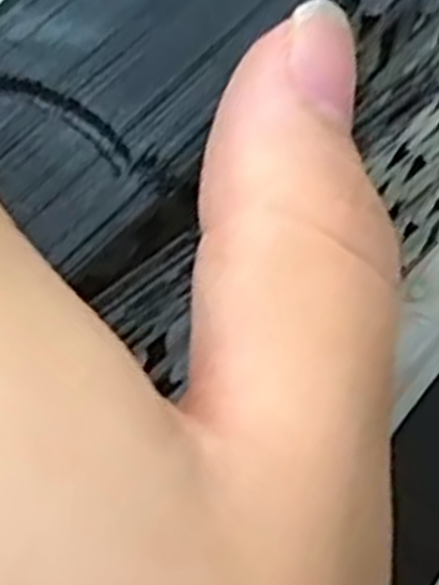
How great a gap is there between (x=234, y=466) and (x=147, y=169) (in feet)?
0.146

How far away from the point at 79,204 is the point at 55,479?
46 mm

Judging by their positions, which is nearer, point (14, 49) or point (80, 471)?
point (80, 471)

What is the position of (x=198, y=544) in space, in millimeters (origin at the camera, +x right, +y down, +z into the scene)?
(-2, 19, 79)

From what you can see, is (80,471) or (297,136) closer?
(80,471)

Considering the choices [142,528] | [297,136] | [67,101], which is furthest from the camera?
[67,101]

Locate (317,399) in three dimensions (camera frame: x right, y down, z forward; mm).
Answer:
(9, 9, 90)

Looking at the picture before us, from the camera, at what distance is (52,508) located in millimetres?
75

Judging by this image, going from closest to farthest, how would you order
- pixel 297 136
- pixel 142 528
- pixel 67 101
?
1. pixel 142 528
2. pixel 297 136
3. pixel 67 101

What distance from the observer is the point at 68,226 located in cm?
11.4

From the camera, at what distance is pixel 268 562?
0.081 meters

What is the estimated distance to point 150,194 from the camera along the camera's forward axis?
0.380 ft

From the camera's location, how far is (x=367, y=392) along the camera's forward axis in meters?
0.094

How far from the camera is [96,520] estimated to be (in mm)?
76

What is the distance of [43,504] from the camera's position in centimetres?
7.5

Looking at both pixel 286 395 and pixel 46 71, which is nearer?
pixel 286 395

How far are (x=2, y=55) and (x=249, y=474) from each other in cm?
6.7

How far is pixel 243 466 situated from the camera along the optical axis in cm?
8.5

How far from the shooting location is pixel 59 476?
76mm

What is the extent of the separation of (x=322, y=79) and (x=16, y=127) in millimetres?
39

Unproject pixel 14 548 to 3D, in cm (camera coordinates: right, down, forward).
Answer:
(-1.5, 1.8, 7.2)
